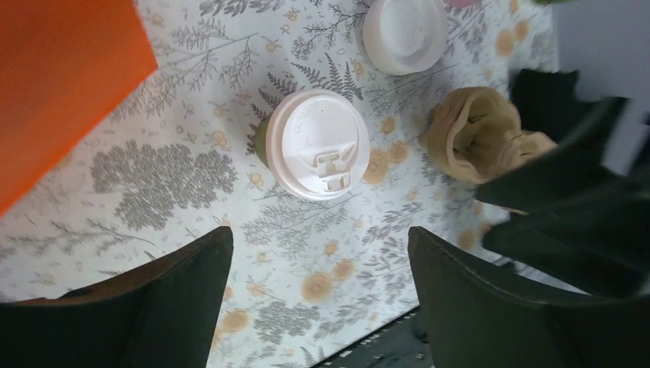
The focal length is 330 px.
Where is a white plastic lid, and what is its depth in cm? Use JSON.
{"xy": [405, 23], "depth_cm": 36.1}
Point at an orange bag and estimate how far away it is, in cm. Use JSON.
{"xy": [77, 59], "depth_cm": 27.5}
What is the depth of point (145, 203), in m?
0.324
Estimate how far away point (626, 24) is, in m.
0.502
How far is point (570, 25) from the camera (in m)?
0.530
